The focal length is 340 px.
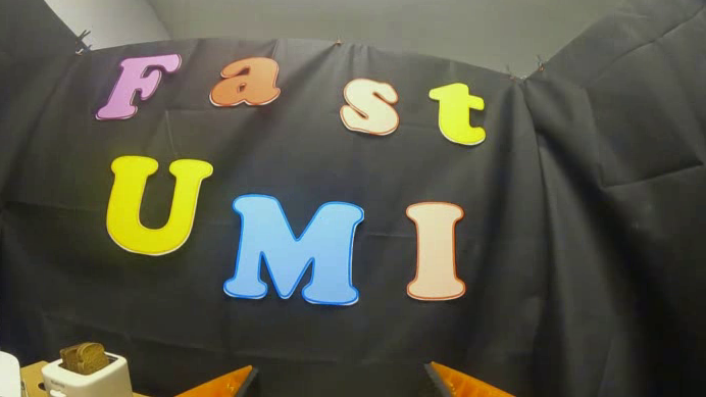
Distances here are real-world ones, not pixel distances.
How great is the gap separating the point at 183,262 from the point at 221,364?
0.318 m

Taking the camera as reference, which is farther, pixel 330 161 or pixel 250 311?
pixel 330 161

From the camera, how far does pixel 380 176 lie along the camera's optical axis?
922 mm

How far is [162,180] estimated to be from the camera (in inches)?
32.04

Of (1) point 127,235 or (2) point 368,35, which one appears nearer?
(1) point 127,235

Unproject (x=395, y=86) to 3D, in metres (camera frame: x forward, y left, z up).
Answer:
(1.065, -0.146, 0.438)

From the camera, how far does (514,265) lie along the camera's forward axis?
825 mm

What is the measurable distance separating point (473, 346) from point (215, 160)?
933 millimetres

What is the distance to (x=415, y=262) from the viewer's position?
853mm

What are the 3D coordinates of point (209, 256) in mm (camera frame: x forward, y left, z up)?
(774, 367, -163)

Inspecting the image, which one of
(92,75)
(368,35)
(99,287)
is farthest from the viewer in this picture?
(368,35)

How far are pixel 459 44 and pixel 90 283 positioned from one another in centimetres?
256.1

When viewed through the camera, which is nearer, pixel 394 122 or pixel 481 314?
pixel 481 314

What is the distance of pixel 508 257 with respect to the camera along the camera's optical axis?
84.2 centimetres

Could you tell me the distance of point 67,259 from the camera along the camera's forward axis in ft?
2.245

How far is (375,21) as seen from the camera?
6.779ft

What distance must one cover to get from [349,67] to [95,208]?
0.963 metres

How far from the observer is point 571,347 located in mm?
581

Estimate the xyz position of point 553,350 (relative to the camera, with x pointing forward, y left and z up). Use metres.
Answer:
(0.629, -0.512, -0.411)

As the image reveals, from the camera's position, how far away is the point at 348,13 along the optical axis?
6.682ft

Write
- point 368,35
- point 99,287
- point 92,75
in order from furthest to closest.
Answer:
point 368,35
point 92,75
point 99,287

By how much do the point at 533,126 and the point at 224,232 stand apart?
106.4 centimetres

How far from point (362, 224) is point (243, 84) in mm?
631
